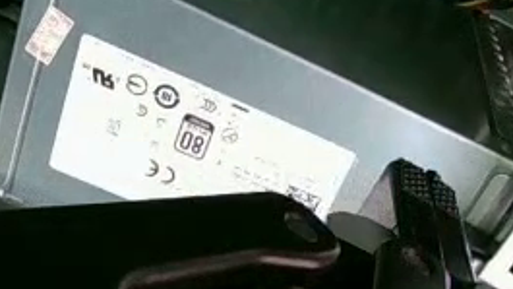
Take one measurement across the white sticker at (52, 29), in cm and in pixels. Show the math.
True span ≈ 1.4 cm
Edges: (35, 57), (63, 12)
Span in pixels = √((63 - 35)² + (57 - 12)²) = 53 px
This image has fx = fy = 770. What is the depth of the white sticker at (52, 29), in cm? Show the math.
Depth = focal length × true span / span in pixels = 770 × 1.4 / 53 = 20.3 cm
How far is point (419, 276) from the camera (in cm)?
11.7
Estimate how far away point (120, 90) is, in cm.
20.3
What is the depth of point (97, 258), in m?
0.09
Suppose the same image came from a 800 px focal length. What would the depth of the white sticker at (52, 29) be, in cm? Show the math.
Depth = focal length × true span / span in pixels = 800 × 1.4 / 53 = 21.1 cm
